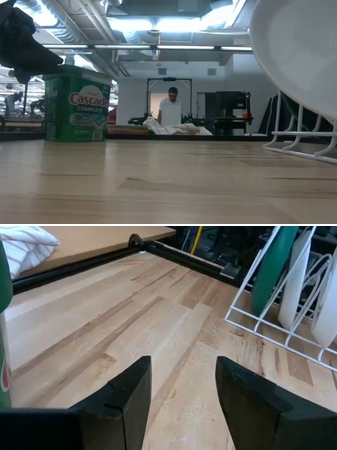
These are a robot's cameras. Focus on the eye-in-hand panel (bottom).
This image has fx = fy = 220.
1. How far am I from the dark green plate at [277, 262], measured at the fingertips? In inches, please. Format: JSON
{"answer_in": 17.1}
